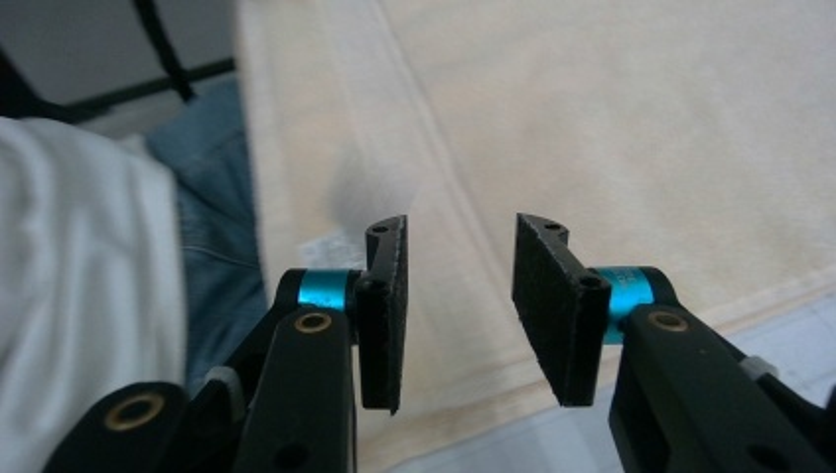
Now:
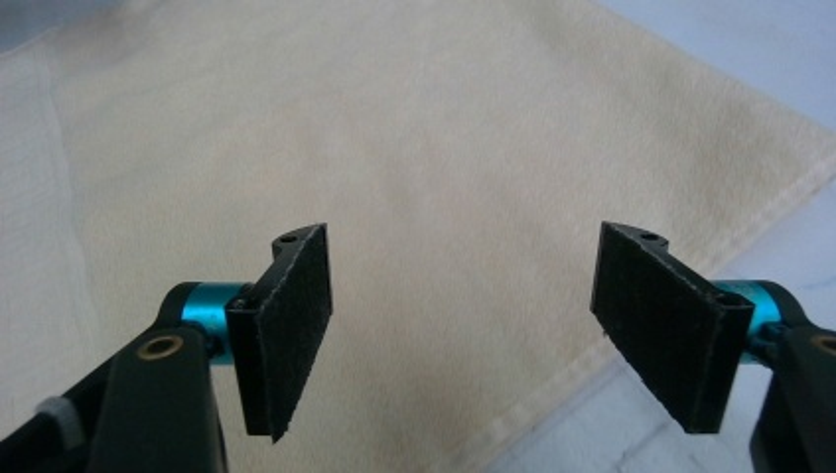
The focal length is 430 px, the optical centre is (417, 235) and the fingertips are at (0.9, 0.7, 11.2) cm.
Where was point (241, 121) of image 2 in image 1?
[543, 38]
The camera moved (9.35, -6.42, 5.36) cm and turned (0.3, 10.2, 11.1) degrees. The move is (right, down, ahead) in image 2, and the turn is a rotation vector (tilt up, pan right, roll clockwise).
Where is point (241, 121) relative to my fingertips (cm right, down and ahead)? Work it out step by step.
Same point in image 1: (543, 38)
Lens distortion: small
Corrected for the turn = (543, 38) rotated by (-0.3, -10.2, -11.1) degrees = (425, 33)
Disparity in x = 425 - 241 = 184 px
Pixels from centre = 425 - 417 = 8 px
Depth = (focal length · move right - pixels from centre · move ahead) / disparity = (430 · 9.35 - 8 · 5.36) / 184 = (4020.5 - 42.88) / 184 = 3977.62 / 184 = 21.6 cm
Right of the camera = (x - centre x) · depth / focal length = (241 - 417) · 21.6 / 430 = -8.8 cm
Down from the camera = (y - centre y) · depth / focal length = (121 - 235) · 21.6 / 430 = -5.7 cm
From the fingertips = (right, down, depth) - fingertips = (-8.8, -5.7, 21.6) - (0.9, 0.7, 11.2) = (-9.7, -6.4, 10.4) cm
Is that point where the fingertips would close? no
